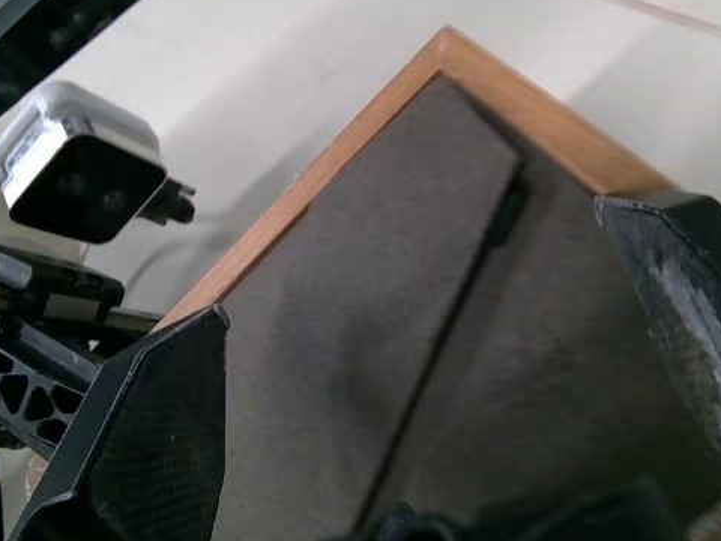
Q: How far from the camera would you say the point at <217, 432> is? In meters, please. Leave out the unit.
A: 0.090
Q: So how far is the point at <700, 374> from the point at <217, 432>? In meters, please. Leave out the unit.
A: 0.067
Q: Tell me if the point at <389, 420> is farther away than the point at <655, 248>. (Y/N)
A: Y
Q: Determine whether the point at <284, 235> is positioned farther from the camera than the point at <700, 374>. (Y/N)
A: Y
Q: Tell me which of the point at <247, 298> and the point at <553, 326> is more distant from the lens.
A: point at <247, 298>
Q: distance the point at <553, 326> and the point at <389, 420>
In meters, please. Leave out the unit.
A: 0.037
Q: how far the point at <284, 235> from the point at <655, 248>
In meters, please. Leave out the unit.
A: 0.092
